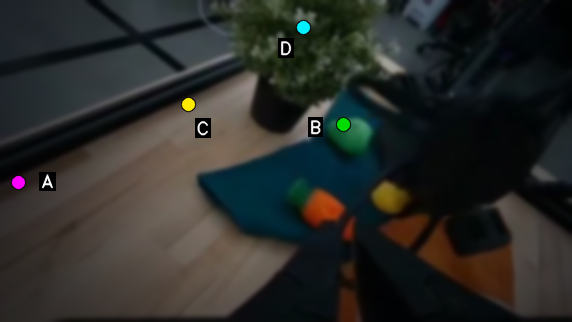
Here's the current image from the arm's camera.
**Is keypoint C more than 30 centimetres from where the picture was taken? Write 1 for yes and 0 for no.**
1

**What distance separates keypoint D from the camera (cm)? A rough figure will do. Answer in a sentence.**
The camera is 39 centimetres from keypoint D.

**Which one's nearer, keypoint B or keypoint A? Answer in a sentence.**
Pretty sure it's keypoint A.

